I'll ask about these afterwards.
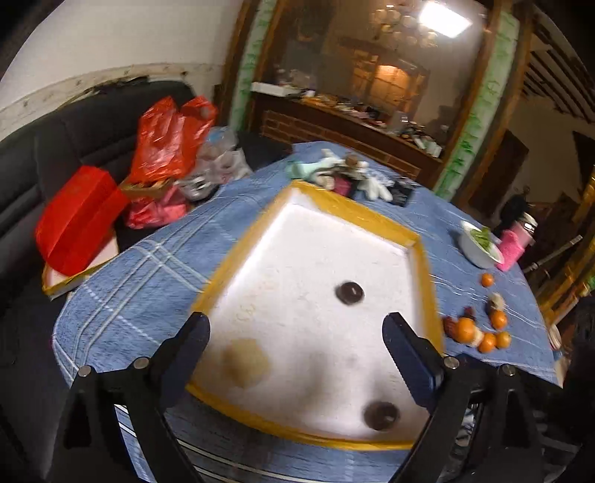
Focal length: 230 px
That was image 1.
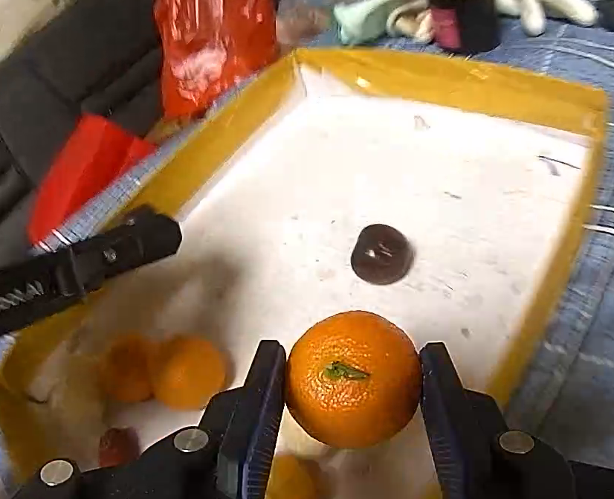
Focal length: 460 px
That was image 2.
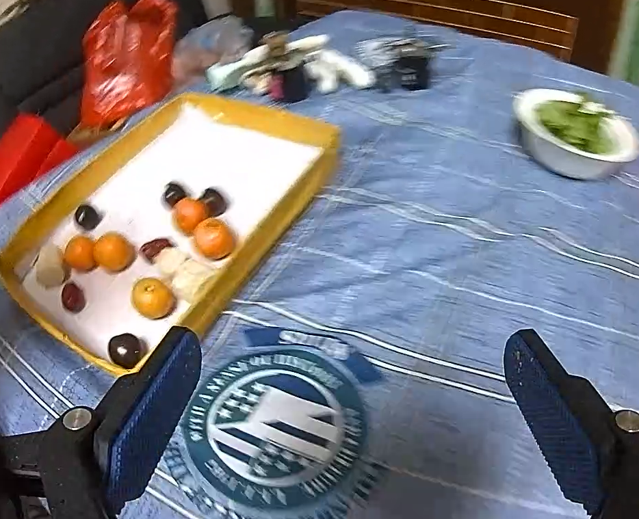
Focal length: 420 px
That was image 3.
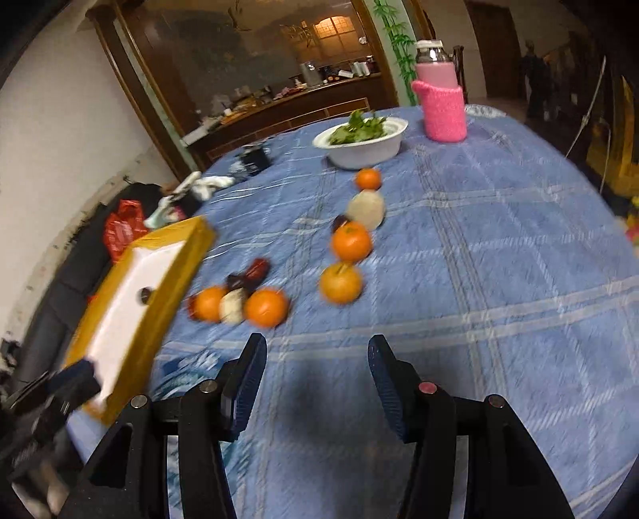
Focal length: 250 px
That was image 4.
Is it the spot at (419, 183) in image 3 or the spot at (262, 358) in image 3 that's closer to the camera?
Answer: The spot at (262, 358) in image 3, by the look of it.
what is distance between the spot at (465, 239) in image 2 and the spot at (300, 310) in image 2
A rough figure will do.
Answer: Around 9 cm, point to point.
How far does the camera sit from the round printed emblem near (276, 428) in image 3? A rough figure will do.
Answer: It's 26 cm away.
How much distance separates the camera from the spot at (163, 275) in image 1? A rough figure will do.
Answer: Estimated at 19 cm.
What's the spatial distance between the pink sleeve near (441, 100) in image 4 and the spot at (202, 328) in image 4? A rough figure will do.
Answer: Straight line: 46 cm.
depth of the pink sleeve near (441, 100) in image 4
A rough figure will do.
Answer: 27 cm.
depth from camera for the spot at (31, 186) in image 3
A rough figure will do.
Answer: The depth is 42 cm.
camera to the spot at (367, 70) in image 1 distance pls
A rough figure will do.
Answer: Somewhere near 102 cm.
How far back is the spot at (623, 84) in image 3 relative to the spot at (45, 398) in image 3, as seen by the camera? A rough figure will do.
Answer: 27 cm behind.
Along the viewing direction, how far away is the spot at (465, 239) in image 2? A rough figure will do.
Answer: The camera is 21 cm from the spot at (465, 239) in image 2.
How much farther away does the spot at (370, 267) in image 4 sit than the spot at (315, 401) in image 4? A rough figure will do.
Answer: It's 6 cm farther away.
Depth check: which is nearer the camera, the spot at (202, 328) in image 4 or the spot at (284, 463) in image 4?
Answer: The spot at (284, 463) in image 4 is closest.
